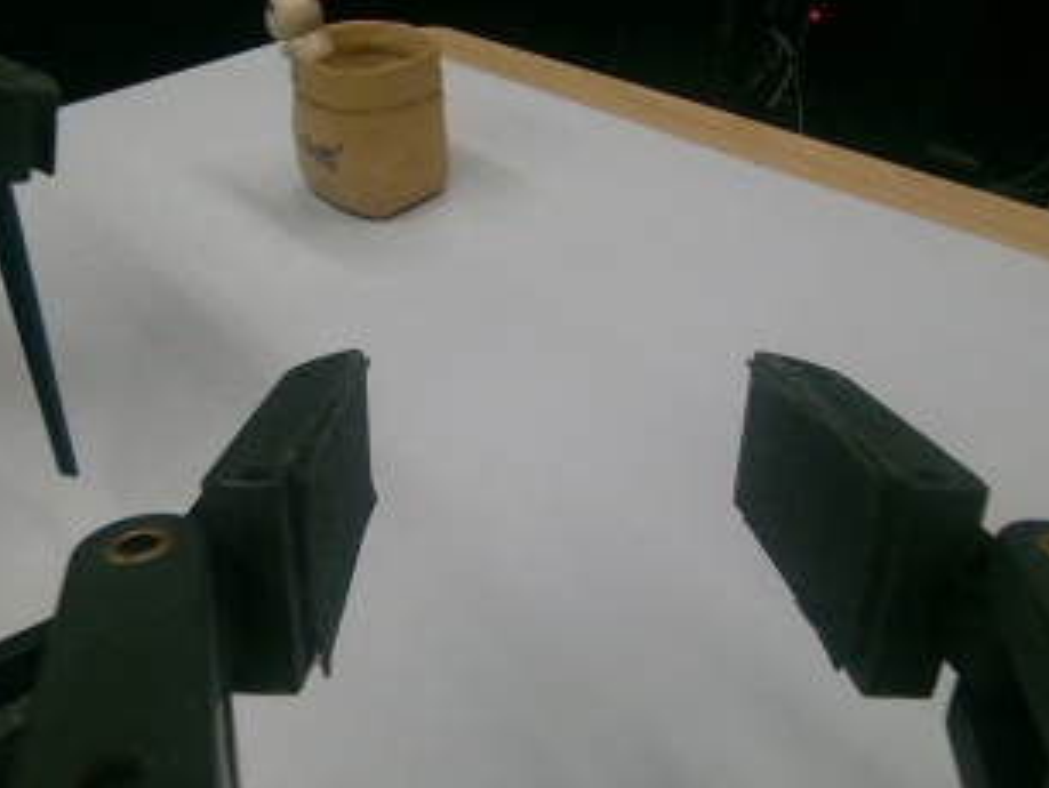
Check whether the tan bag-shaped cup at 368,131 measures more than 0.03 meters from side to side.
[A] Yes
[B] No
A

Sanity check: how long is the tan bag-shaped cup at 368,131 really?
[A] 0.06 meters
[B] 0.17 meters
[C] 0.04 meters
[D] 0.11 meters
D

